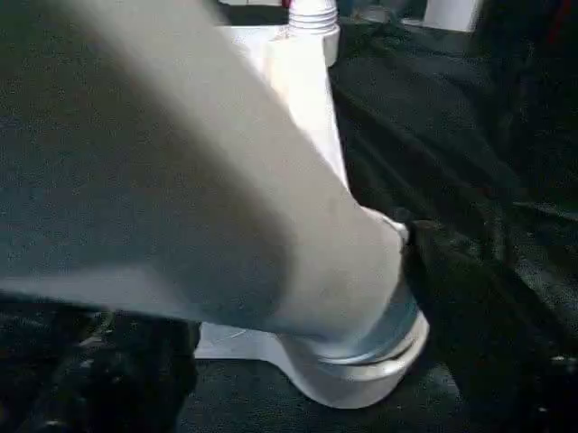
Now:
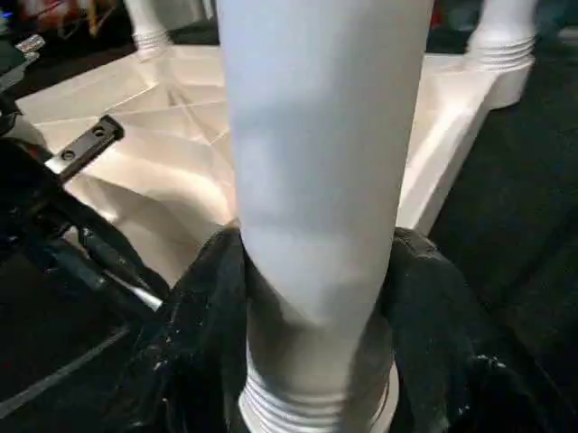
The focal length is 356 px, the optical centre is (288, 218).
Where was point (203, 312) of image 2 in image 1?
on the gripper
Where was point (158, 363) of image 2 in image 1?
on the gripper
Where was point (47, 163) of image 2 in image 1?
out of view
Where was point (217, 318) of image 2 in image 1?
on the gripper
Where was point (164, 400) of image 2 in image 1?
on the gripper
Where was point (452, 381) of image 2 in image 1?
on the gripper
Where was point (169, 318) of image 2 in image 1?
on the gripper
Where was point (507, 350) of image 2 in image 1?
on the gripper
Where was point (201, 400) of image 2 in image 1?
on the gripper
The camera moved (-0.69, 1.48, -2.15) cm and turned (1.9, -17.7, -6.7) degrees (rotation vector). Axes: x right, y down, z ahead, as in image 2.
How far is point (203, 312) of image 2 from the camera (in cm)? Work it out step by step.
In image 1: it moves with the camera, so can't triangulate
Depth ≈ 6.8 cm
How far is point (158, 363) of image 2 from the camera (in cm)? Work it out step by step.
In image 1: it moves with the camera, so can't triangulate
Depth ≈ 5.8 cm
